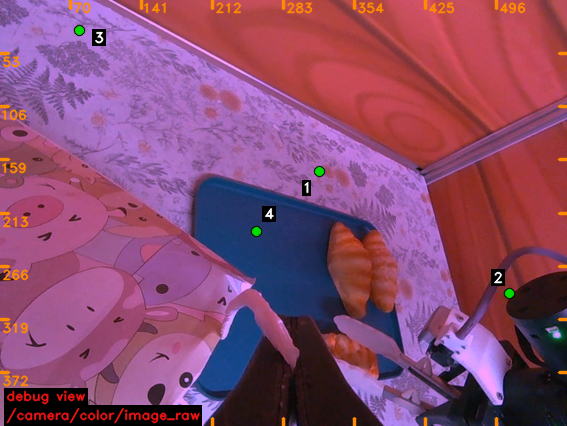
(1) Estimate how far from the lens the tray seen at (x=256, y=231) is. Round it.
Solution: 49 centimeters
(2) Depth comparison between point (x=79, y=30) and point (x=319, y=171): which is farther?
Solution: Point (x=319, y=171)
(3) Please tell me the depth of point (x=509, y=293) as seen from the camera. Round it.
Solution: 76 centimeters
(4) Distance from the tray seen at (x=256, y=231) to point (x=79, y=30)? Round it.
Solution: 34 centimeters
